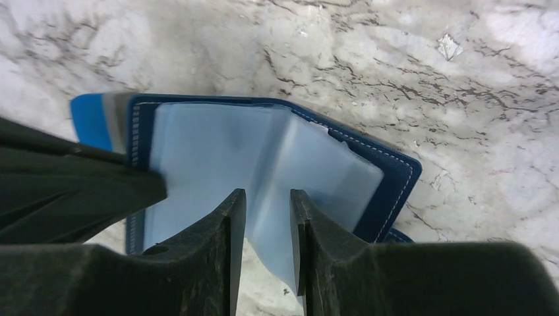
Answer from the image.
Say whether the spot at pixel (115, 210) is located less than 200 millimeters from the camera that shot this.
yes
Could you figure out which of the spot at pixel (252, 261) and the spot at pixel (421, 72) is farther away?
the spot at pixel (252, 261)
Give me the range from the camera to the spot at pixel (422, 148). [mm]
147 millimeters
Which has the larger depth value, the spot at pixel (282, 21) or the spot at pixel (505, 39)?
the spot at pixel (282, 21)
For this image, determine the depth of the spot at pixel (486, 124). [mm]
134 millimeters
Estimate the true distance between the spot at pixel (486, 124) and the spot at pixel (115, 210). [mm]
179 millimeters
